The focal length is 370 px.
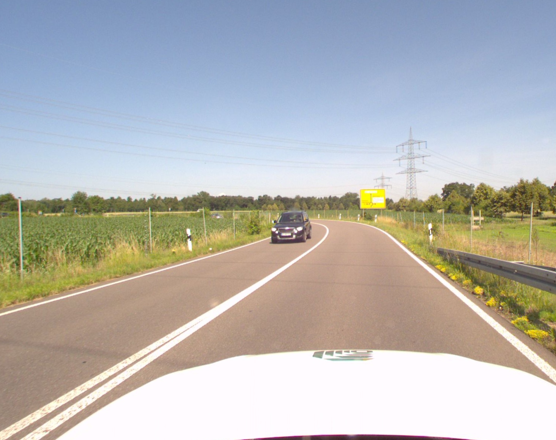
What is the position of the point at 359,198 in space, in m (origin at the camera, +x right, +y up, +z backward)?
(11.14, 2.78, -48.03)

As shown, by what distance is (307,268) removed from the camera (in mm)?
9923

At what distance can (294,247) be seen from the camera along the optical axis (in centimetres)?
1619

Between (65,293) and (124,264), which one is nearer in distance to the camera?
(65,293)

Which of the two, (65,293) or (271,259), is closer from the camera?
(65,293)

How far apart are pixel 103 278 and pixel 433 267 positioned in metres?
8.25

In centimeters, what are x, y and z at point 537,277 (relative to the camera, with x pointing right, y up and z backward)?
(377, -83, -483)

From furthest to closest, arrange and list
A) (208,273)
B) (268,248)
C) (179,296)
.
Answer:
(268,248)
(208,273)
(179,296)

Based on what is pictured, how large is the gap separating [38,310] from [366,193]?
44.7 meters

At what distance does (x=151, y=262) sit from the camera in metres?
12.3

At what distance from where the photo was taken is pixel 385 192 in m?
48.3

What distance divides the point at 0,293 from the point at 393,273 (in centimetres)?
816

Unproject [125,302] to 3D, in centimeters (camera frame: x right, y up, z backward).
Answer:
(-262, -143, -712)

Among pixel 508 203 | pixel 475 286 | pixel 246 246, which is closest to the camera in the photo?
pixel 475 286

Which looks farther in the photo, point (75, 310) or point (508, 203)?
point (508, 203)

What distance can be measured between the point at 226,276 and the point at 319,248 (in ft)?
22.1

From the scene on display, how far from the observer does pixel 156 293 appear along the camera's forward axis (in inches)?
305

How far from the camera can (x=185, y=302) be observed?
679cm

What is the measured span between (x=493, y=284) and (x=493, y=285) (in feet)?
0.38

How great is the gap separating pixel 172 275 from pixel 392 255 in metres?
6.75

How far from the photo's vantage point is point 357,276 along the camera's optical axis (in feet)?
27.1

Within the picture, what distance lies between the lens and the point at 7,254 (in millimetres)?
13689

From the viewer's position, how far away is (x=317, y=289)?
727cm
